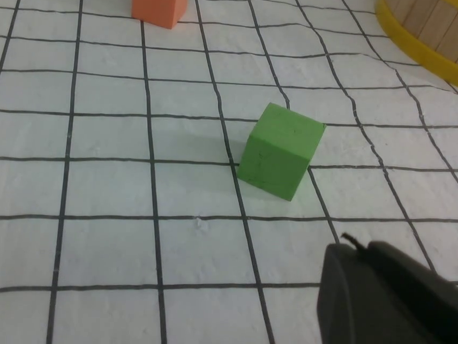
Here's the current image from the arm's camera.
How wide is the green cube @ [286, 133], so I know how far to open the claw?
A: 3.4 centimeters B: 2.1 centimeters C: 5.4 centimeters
A
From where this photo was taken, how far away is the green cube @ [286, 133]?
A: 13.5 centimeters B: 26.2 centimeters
B
